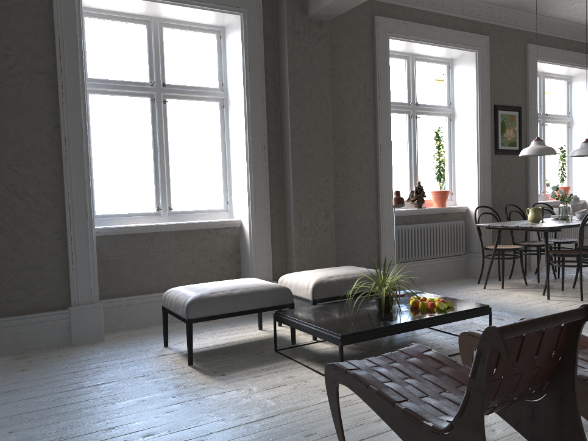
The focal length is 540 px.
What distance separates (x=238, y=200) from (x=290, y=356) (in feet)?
6.27

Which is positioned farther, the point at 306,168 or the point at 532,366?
the point at 306,168

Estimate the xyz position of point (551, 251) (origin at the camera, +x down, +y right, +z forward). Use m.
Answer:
(0.32, 2.70, 5.55)

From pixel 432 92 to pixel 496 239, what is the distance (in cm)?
635

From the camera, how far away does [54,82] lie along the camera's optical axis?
13.8 ft

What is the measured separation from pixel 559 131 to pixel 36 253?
13.2m

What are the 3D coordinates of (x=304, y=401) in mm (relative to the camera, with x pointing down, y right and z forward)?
(983, 57, 2927)

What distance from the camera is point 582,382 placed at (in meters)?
2.25

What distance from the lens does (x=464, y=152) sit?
22.0 feet

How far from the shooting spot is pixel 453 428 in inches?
69.0

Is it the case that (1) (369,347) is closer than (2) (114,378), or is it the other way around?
(2) (114,378)

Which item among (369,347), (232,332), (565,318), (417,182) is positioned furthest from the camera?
(417,182)

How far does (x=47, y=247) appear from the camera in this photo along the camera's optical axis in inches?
166

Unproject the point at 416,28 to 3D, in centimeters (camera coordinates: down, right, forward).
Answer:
(-213, 136, 595)

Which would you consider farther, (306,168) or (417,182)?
(417,182)

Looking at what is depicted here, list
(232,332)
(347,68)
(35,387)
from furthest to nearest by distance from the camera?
(347,68) → (232,332) → (35,387)

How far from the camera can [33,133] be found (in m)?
4.14

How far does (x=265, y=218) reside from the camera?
5.10m

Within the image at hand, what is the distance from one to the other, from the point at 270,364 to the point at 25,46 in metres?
2.95

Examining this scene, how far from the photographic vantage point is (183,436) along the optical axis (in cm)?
257

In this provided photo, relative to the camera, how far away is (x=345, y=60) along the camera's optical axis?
553cm

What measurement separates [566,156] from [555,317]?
23.8ft

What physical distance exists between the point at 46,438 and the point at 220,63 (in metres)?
3.74
